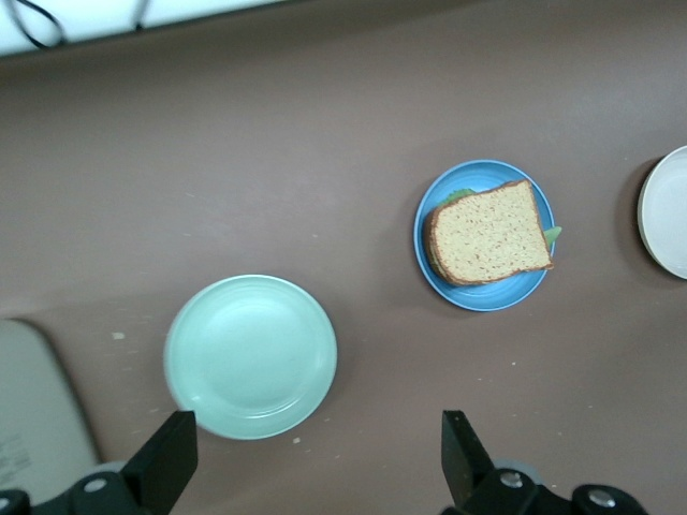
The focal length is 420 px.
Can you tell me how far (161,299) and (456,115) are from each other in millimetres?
449

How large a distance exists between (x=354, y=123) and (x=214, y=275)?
26.2 centimetres

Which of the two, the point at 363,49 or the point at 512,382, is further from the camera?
the point at 512,382

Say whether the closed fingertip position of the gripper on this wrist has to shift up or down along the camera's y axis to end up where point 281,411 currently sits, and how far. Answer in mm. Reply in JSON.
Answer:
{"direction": "down", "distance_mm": 123}

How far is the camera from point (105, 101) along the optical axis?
0.48 meters

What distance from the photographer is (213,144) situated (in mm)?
507

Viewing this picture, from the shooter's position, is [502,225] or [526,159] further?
[526,159]

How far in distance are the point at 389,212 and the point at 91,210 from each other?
1.183 feet

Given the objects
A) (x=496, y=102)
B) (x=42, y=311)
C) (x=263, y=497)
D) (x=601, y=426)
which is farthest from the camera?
(x=601, y=426)

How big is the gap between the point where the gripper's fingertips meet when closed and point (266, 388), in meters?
0.38

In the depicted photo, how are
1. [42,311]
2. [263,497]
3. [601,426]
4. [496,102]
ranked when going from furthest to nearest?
[601,426] > [496,102] > [263,497] > [42,311]

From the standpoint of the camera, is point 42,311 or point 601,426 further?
point 601,426

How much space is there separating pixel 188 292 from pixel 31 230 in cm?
18.7

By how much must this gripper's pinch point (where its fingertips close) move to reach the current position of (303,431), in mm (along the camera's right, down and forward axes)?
(-46, 156, 368)

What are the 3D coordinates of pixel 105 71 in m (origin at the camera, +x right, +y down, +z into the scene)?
(-0.284, -0.225, 0.484)

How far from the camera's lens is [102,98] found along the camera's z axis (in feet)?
1.59

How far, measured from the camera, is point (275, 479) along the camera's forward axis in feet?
1.73

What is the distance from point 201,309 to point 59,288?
0.537 ft

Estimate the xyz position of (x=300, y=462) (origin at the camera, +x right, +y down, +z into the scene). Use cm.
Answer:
(-6.1, 25.8, 53.2)

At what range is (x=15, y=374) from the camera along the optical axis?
15.71 inches

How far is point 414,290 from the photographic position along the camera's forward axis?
0.56 metres

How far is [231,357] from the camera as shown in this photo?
0.51 meters

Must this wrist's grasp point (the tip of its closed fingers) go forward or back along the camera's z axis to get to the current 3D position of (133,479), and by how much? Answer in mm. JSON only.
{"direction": "back", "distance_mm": 52}

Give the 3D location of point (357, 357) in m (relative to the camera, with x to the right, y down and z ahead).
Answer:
(0.014, 0.125, 0.543)

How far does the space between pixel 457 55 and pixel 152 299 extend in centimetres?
50.7

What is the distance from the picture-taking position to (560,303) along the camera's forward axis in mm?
592

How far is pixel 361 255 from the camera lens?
54.2 centimetres
